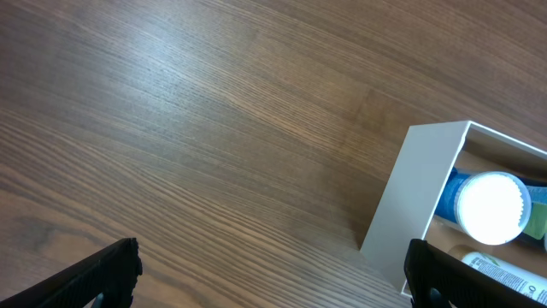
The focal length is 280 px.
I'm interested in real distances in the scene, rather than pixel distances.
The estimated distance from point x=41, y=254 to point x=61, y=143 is 14.3 cm.
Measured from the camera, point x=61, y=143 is 34.1 cm away.
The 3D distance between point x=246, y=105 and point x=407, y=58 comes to 22.3 cm.
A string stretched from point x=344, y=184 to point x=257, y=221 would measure 12.4 cm.
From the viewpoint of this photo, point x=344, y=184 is 37.0 cm away.
